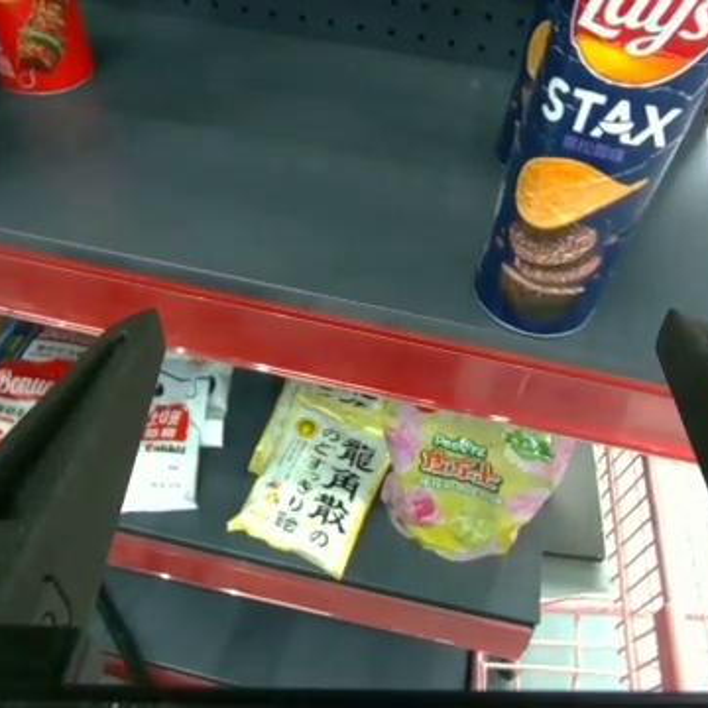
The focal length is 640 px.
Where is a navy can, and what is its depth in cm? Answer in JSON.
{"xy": [632, 56], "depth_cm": 22.4}
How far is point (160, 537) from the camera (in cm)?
67.8
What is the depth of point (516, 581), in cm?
67.9
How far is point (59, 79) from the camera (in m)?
0.449
